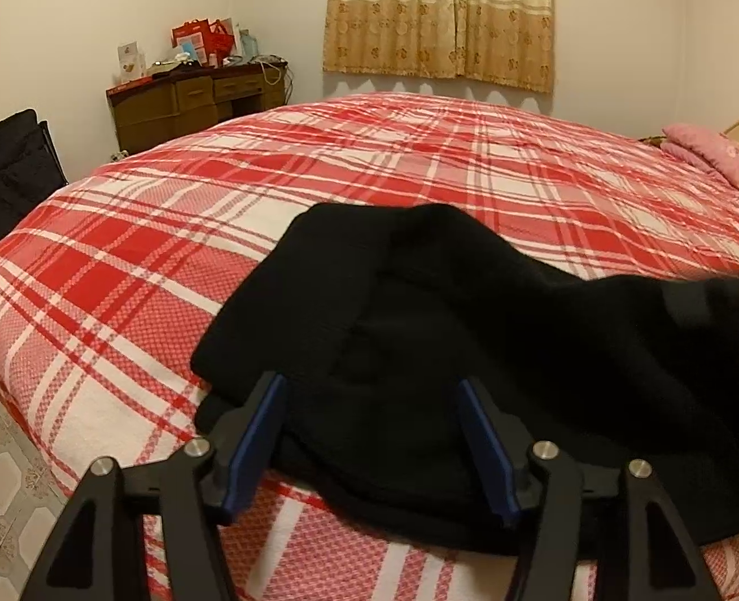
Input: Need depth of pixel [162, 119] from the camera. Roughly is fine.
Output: 53 in
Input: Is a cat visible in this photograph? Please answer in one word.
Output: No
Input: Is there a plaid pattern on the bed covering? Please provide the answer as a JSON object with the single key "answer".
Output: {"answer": "yes"}
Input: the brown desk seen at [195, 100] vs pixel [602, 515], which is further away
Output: The brown desk seen at [195, 100]
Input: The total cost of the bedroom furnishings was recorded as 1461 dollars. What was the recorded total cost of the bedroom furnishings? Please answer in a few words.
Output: 1461 dollars
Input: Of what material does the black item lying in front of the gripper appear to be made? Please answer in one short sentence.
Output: It appears to be made of fabric.
